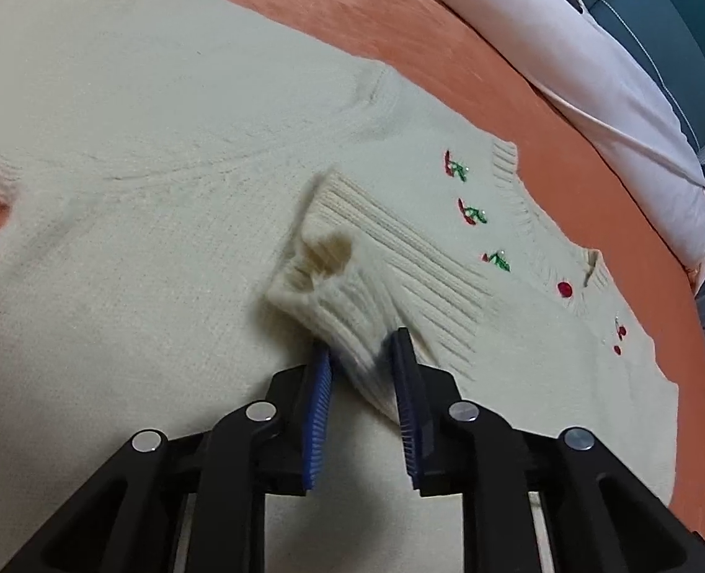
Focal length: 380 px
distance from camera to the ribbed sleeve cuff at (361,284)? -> 12.2 cm.
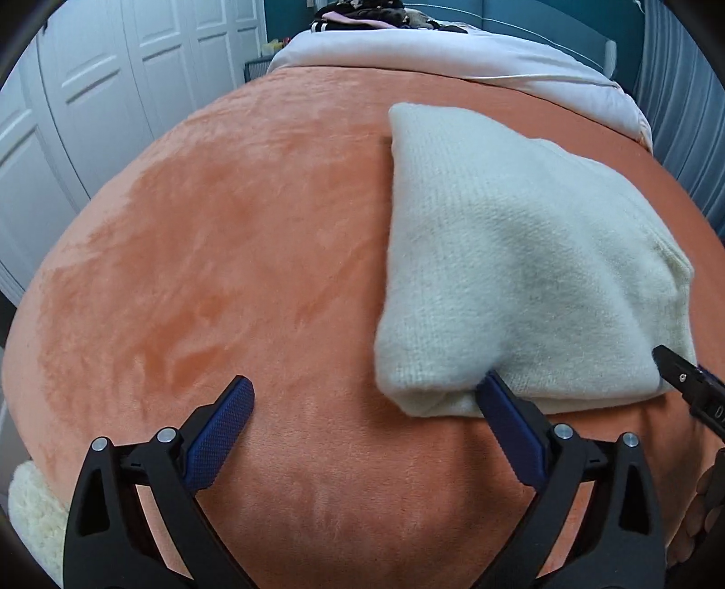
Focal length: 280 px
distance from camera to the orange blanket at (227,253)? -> 16.3 cm.
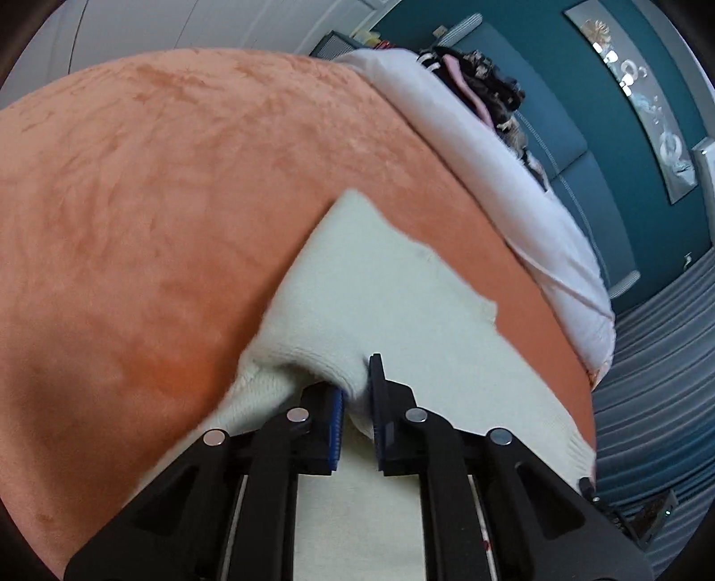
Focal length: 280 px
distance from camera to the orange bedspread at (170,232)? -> 11.2 cm.
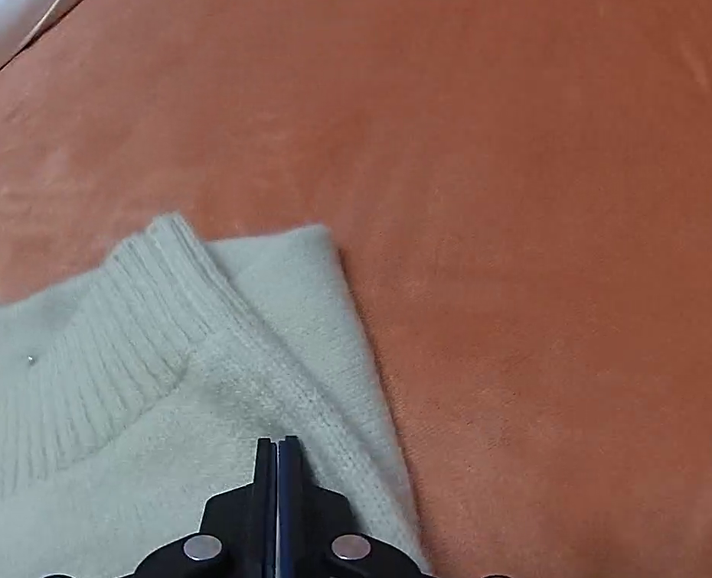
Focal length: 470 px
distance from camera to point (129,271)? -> 16.8 cm.
